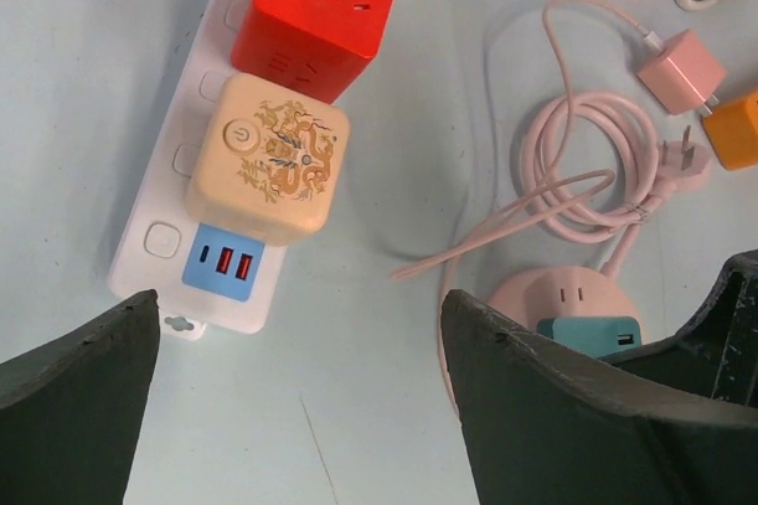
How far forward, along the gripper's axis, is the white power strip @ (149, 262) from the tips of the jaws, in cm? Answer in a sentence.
The gripper's remaining advance to be level with the white power strip @ (149, 262) is 7.3 centimetres.
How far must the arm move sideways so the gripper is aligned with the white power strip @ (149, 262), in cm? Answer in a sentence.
Relative to the jaws, the side-to-side position of the white power strip @ (149, 262) is 7.2 centimetres to the left.
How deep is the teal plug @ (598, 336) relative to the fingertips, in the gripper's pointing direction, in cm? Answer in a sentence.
The fingertips would come level with the teal plug @ (598, 336) after a forward move of 5.6 centimetres.
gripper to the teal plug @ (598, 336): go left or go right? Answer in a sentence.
Aligning the TCP with the teal plug @ (598, 336) requires a shift to the right.
